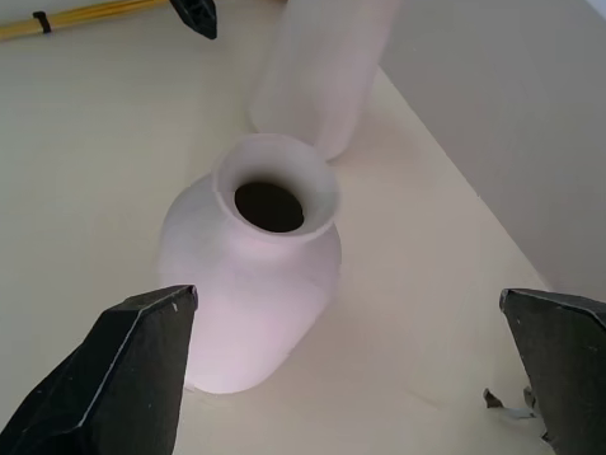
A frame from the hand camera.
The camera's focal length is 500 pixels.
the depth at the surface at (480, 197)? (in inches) 16.7
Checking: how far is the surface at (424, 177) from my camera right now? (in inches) 16.4
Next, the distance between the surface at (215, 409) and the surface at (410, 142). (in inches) 10.9
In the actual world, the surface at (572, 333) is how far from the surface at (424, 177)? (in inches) 13.6
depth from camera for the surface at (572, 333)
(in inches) 3.1
